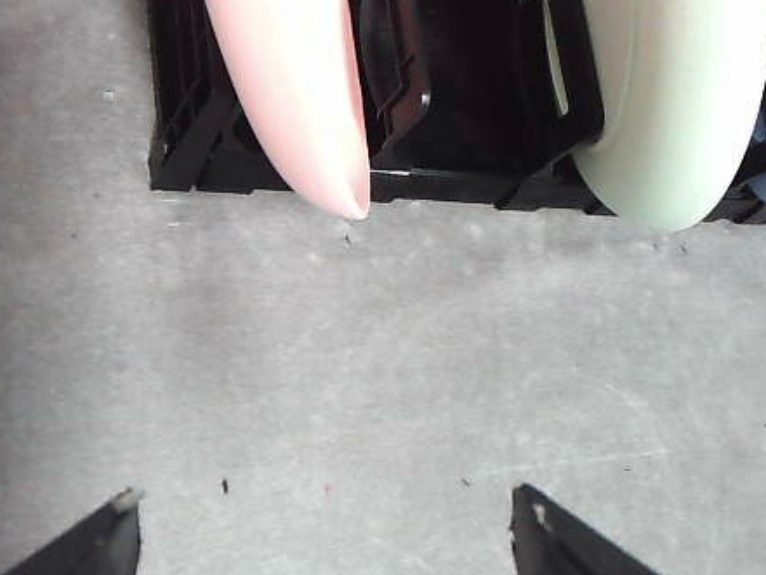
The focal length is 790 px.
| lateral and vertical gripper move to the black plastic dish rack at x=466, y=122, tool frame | right by 0.07 meters; up by 0.03 meters |
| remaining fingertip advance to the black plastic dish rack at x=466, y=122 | 0.29 meters |
